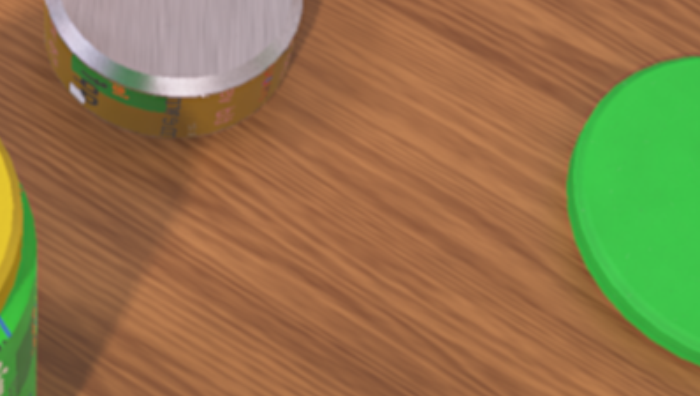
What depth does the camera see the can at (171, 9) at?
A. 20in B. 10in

A

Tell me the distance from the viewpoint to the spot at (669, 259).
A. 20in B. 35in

A

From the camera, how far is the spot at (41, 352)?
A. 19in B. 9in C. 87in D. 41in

A

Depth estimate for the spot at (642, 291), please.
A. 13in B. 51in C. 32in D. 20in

D

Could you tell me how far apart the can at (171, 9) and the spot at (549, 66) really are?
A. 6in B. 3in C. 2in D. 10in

A

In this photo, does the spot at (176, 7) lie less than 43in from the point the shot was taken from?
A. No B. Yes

B

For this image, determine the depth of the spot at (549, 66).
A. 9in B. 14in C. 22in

C

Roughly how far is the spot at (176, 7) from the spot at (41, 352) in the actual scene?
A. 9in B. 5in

B

